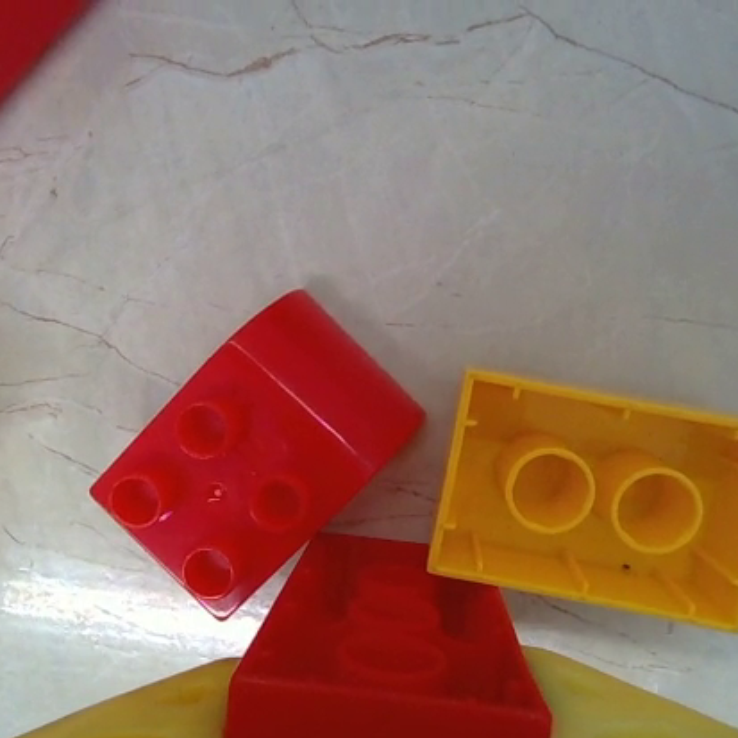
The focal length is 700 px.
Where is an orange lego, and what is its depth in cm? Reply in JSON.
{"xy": [615, 501], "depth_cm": 10.3}
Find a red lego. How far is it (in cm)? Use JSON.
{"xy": [390, 715], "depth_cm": 6.6}
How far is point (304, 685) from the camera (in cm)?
6.7
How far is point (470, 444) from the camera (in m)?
0.114
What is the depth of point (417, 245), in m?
0.123
